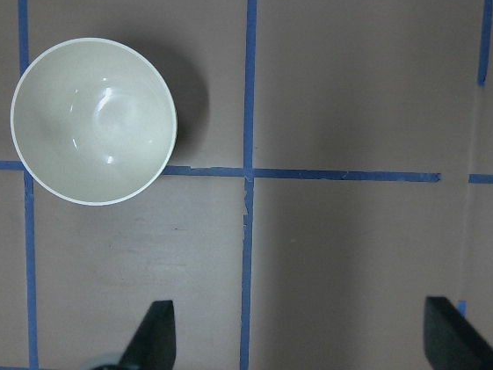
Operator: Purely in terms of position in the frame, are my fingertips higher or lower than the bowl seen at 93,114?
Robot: In the frame, the fingertips appear lower than the bowl seen at 93,114.
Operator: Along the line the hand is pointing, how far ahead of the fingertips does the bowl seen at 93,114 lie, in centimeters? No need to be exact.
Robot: That'd be 28 cm.
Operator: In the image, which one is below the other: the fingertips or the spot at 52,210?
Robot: The fingertips appear below the spot at 52,210 in the image.
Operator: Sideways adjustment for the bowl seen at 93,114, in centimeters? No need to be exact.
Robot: From here, 20 cm left.
